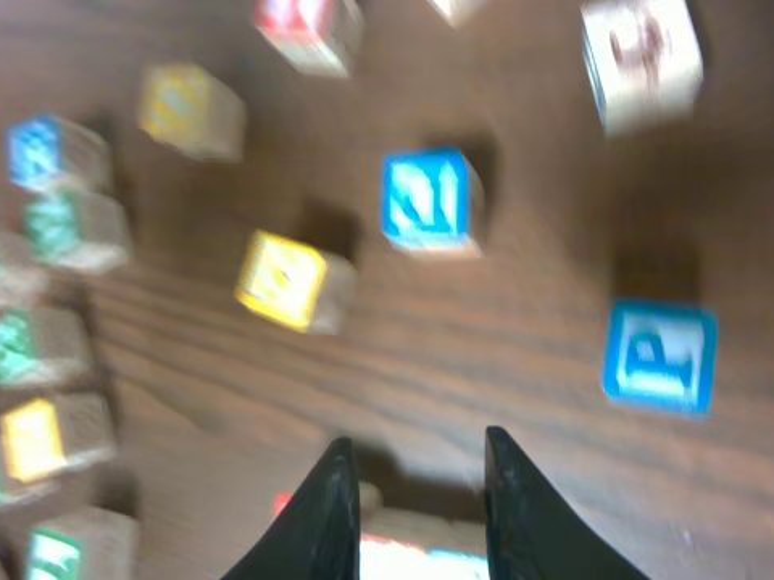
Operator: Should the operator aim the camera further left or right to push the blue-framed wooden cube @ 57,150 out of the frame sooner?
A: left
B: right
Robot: B
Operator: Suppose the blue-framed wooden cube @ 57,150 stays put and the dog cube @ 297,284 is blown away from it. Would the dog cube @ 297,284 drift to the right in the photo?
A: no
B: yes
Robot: B
